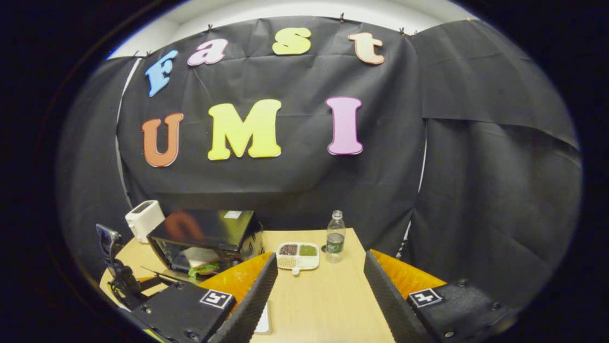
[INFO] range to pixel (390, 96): 70.0 cm.
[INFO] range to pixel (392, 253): 88.8 cm.
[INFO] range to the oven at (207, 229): 45.3 cm.
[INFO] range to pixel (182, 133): 72.2 cm.
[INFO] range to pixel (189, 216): 52.3 cm.
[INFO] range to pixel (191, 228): 44.4 cm.
